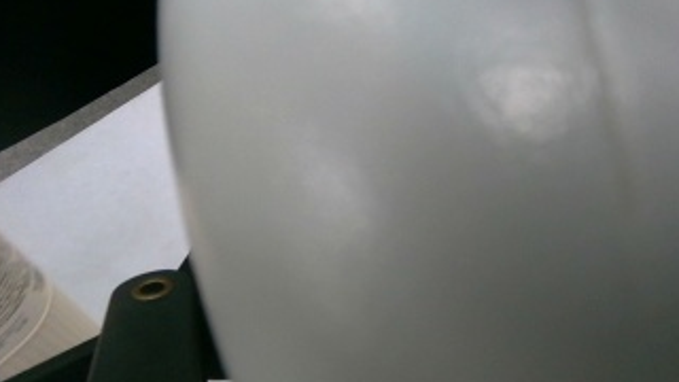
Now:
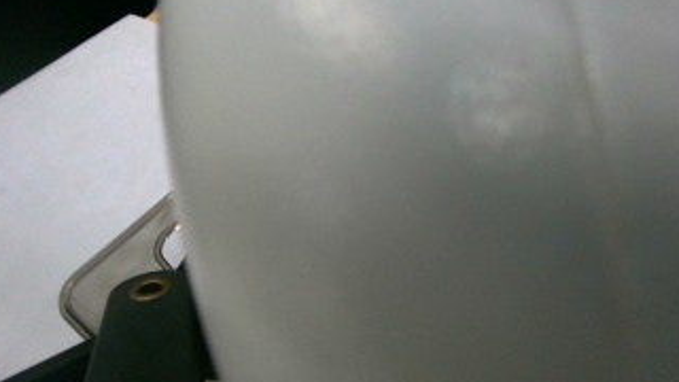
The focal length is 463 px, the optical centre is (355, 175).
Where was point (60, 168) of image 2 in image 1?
[165, 160]
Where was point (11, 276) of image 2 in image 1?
[138, 228]
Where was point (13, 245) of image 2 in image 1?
[138, 209]
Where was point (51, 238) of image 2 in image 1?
[163, 206]
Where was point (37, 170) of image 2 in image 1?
[149, 161]
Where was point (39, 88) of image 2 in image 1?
[146, 102]
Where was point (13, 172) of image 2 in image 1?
[133, 161]
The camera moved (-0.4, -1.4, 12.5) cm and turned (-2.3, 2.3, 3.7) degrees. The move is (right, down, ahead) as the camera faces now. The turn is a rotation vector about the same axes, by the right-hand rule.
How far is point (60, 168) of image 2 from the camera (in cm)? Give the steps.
In image 1: (165, 160)
Lens distortion: small
Corrected for the turn = (165, 160) rotated by (2.3, -2.3, -3.7) degrees = (141, 154)
Parallax in x = 141 - 60 = 81 px
Pixels from centre = 141 - 355 = -214 px
Depth = (focal length · move right - pixels from centre · move ahead) / parallax = (463 · (-0.4) - (-214) · 12.5) / 81 = (-185.2 - (-2675)) / 81 = 2489.8 / 81 = 30.7 cm
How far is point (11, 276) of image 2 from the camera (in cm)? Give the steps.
In image 1: (138, 228)
Lens distortion: small
Corrected for the turn = (138, 228) rotated by (2.3, -2.3, -3.7) degrees = (119, 225)
Parallax in x = 119 - 11 = 108 px
Pixels from centre = 119 - 355 = -236 px
Depth = (focal length · move right - pixels from centre · move ahead) / parallax = (463 · (-0.4) - (-236) · 12.5) / 108 = (-185.2 - (-2950)) / 108 = 2764.8 / 108 = 25.6 cm
